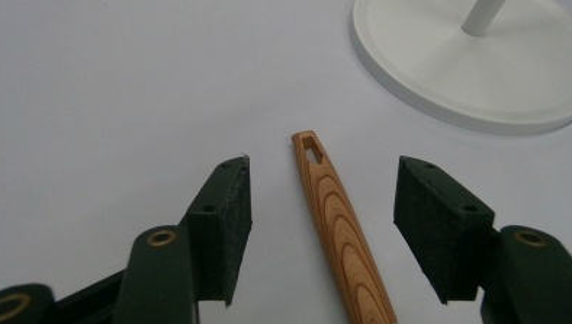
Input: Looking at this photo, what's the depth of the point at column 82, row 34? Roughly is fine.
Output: Close to 260 millimeters.
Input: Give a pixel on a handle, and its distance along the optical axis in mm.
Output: column 341, row 234, 156 millimeters
